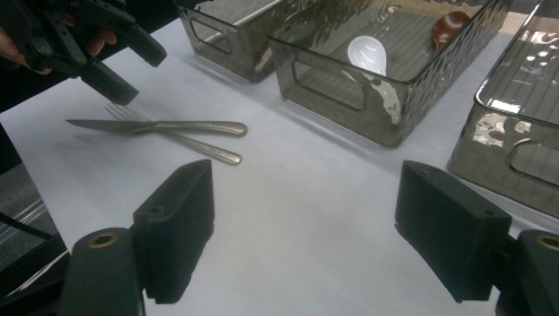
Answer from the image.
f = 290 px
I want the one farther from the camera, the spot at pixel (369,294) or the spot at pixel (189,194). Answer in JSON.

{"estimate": "spot at pixel (369,294)"}

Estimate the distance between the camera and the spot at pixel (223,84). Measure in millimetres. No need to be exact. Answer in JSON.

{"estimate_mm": 376}

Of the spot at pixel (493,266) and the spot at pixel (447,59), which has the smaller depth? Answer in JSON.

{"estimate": "spot at pixel (493,266)"}

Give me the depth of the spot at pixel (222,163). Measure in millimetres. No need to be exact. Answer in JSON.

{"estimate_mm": 291}

